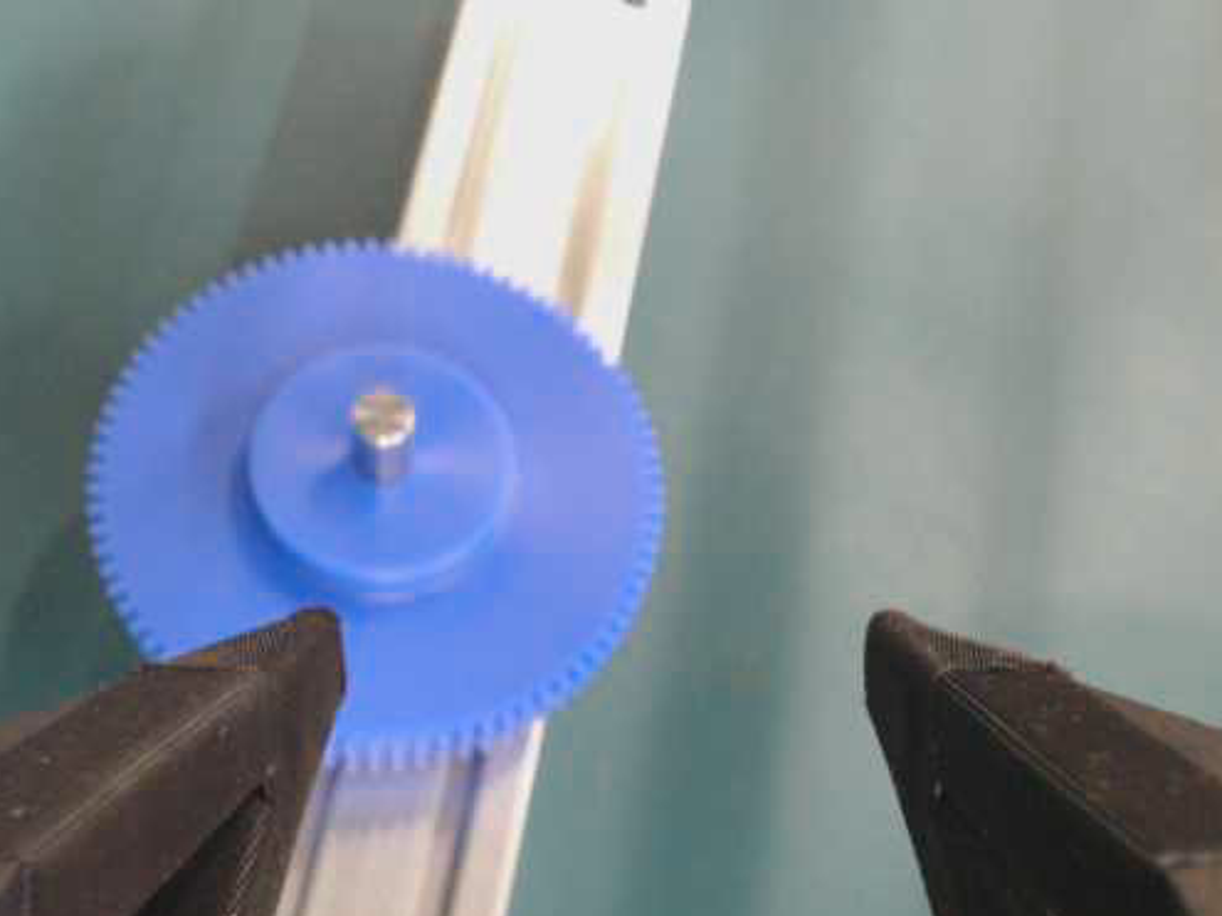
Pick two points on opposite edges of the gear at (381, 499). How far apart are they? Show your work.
Real size ≈ 12.6 cm
Edges: (133, 360), (624, 635)
Size in pixels = √((624 - 133)² + (635 - 360)²) = 563 px
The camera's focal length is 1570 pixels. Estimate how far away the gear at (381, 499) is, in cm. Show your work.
Depth = focal length × real size / size in pixels = 1570 × 12.6 / 563 = 35.1 cm
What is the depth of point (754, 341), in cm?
44.8
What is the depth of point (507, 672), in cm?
33.8
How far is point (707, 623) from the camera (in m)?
0.40
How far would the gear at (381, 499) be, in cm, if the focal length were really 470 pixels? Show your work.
Depth = focal length × real size / size in pixels = 470 × 12.6 / 563 = 10.5 cm
